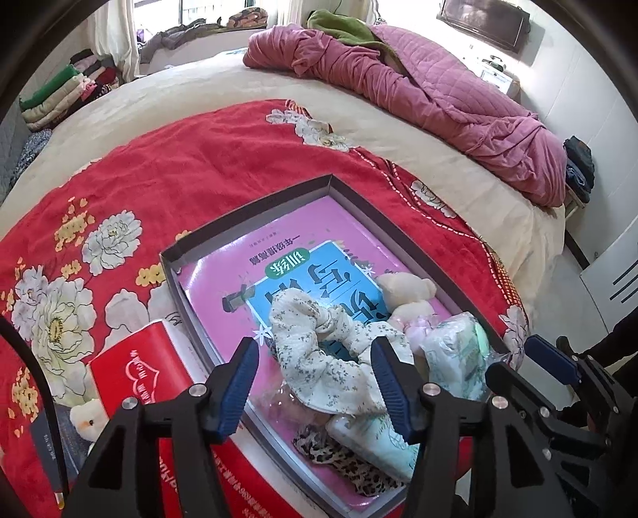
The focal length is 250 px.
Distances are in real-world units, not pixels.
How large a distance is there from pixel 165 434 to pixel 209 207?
282 millimetres

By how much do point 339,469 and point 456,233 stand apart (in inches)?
12.86

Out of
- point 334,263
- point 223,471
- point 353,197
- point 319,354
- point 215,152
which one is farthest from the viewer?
point 215,152

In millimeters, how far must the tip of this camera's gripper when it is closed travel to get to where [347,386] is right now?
35

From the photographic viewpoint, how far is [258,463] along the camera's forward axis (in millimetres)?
105

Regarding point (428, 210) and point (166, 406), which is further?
point (428, 210)

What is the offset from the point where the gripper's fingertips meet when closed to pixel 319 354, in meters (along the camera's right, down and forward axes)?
(0.002, 0.013, 0.019)

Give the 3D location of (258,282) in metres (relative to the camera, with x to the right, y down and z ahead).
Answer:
(-0.057, 0.004, 0.236)

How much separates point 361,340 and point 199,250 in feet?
0.603

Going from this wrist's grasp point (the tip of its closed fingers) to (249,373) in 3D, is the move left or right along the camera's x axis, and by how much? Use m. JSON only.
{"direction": "left", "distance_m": 0.031}

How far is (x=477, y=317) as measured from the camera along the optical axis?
0.213 metres

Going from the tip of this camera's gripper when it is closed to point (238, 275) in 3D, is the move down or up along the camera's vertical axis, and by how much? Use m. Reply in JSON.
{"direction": "up", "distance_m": 0.038}

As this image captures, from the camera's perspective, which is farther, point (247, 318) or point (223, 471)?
point (247, 318)

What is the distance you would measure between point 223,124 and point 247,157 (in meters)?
0.149

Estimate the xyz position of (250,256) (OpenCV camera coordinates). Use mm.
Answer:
(-69, -24, 249)

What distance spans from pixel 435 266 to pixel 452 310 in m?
0.054

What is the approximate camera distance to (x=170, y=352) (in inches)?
4.81

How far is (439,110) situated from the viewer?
0.457m

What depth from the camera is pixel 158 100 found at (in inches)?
20.67

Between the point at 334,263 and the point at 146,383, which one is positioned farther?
the point at 334,263

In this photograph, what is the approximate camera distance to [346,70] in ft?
1.817

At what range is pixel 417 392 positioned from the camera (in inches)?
2.99

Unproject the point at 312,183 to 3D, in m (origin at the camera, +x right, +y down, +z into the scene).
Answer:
(-0.005, -0.117, 0.287)

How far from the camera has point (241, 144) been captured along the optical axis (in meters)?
0.340

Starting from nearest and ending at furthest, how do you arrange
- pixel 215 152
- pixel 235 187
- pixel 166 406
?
1. pixel 166 406
2. pixel 235 187
3. pixel 215 152

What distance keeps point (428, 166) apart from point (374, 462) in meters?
0.483

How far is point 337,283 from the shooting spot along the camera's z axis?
246 mm
